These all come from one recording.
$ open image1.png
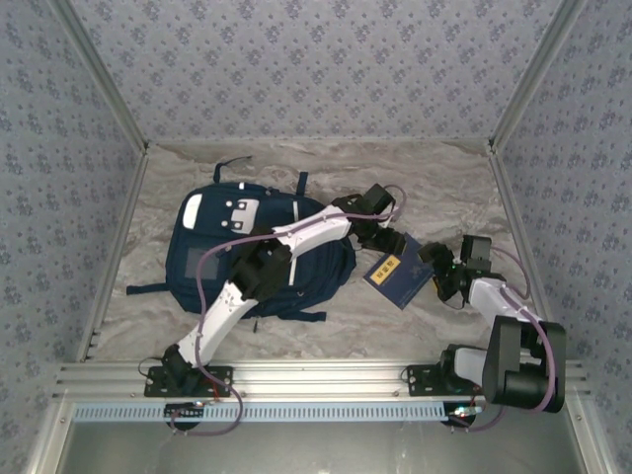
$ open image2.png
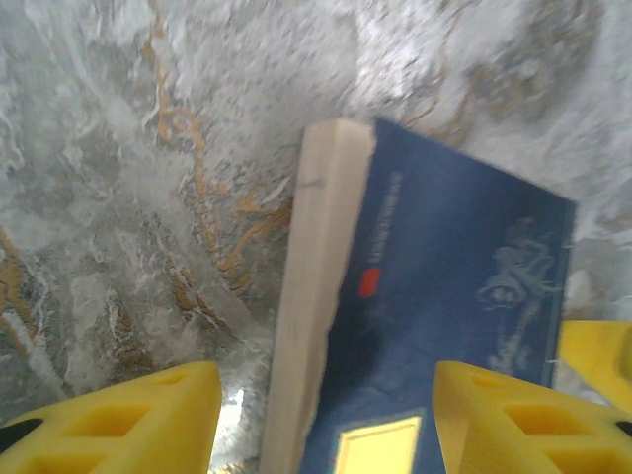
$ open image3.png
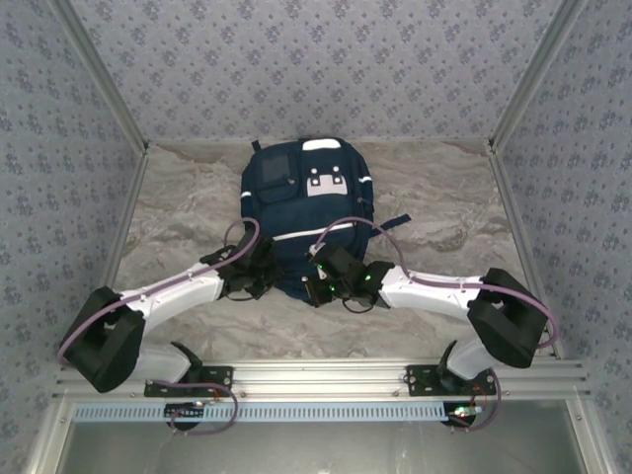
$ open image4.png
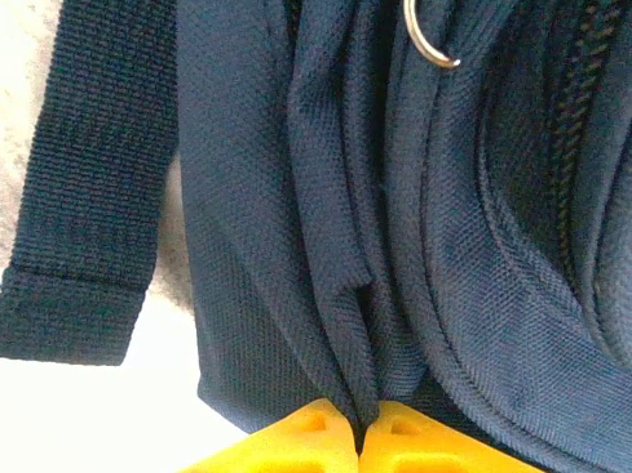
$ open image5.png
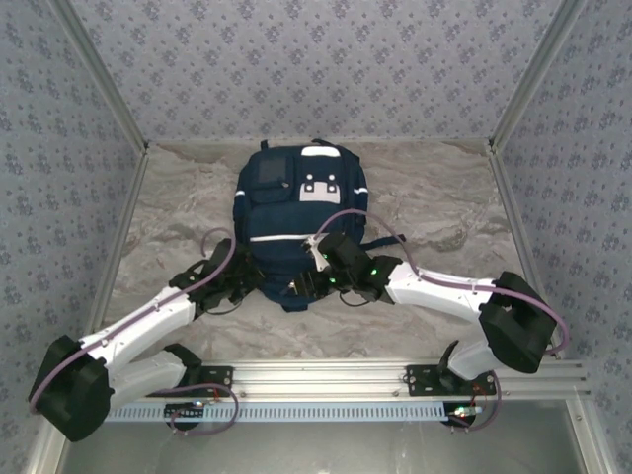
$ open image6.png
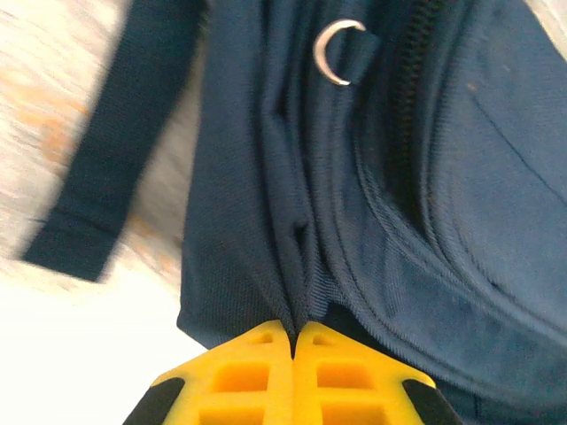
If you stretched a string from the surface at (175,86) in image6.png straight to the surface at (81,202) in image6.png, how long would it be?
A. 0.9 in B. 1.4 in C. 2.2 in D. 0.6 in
C.
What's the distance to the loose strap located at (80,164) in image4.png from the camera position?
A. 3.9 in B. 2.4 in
A.
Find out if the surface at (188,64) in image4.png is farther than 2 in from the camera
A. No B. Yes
B.
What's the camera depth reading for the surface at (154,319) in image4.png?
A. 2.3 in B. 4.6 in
B.
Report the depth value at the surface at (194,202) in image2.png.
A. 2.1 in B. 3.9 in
B.
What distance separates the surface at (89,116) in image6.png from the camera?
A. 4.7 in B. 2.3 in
A.
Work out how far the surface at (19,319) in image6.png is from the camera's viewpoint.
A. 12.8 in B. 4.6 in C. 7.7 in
B.
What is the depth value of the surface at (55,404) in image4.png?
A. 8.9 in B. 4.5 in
B.
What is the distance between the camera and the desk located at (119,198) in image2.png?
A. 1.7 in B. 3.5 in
B.
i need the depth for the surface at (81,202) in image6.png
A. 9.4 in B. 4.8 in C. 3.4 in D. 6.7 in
B.
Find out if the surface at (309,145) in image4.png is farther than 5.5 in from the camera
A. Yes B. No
B.
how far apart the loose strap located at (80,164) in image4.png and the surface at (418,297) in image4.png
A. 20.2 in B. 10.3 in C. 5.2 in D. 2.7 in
D.
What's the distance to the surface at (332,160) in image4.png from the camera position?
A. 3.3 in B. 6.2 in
A.
